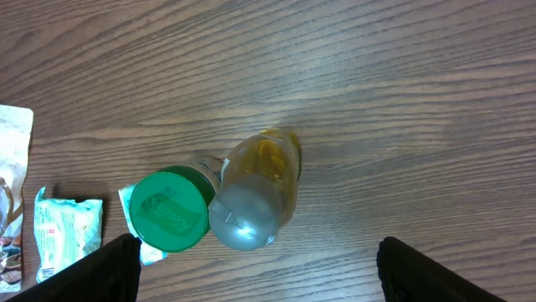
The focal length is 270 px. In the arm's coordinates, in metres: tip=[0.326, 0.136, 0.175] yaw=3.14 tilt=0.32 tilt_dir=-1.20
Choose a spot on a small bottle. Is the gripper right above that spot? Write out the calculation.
Small bottle: at (252, 206)
Where the gripper would land: (271, 225)
Offset right in the picture ≈ -0.008 m
Offset up in the picture ≈ 0.009 m
Picture right, in the arm's axes = (cos(yaw), sin(yaw)) = (cos(3.14), sin(3.14)) = (-1.000, 0.002)
Picture up, in the arm's axes = (-sin(yaw), cos(yaw)) = (-0.002, -1.000)
Move = offset right × picture right + offset up × picture up = -0.008 × (-1.000, 0.002) + 0.009 × (-0.002, -1.000) = (0.008, -0.009) m
Target = tip + move = (0.326, 0.136) + (0.008, -0.009) = (0.334, 0.127) m
Length of the move = √(0.008² + (-0.009)²) = 0.012 m
Lined up (within 0.02 m)? 0.012 < 0.02, so yes
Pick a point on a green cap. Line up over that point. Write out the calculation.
Green cap: at (173, 193)
Where the gripper would land: (271, 225)
Offset right in the picture ≈ -0.084 m
Offset up in the picture ≈ -0.013 m (measured in the arm's xy plane; from this camera angle, the point appears above the landing spot)
Picture right, in the arm's axes = (cos(yaw), sin(yaw)) = (cos(3.14), sin(3.14)) = (-1.000, 0.002)
Picture up, in the arm's axes = (-sin(yaw), cos(yaw)) = (-0.002, -1.000)
Move = offset right × picture right + offset up × picture up = -0.084 × (-1.000, 0.002) + (-0.013) × (-0.002, -1.000) = (0.084, 0.013) m
Target = tip + move = (0.326, 0.136) + (0.084, 0.013) = (0.410, 0.149) m
Length of the move = √(0.084² + 0.013²) = 0.085 m
Lined up to begin with (within 0.02 m)? 0.085 ≥ 0.02, so no
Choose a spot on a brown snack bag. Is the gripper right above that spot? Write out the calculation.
Brown snack bag: at (15, 117)
Where the gripper would land: (271, 225)
Offset right in the picture ≈ -0.314 m
Offset up in the picture ≈ 0.043 m
Picture right, in the arm's axes = (cos(yaw), sin(yaw)) = (cos(3.14), sin(3.14)) = (-1.000, 0.002)
Picture up, in the arm's axes = (-sin(yaw), cos(yaw)) = (-0.002, -1.000)
Move = offset right × picture right + offset up × picture up = -0.314 × (-1.000, 0.002) + 0.043 × (-0.002, -1.000) = (0.314, -0.044) m
Target = tip + move = (0.326, 0.136) + (0.314, -0.044) = (0.640, 0.092) m
Length of the move = √(0.314² + (-0.044)²) = 0.317 m
Lined up (within 0.02 m)? 0.317 ≥ 0.02, so no
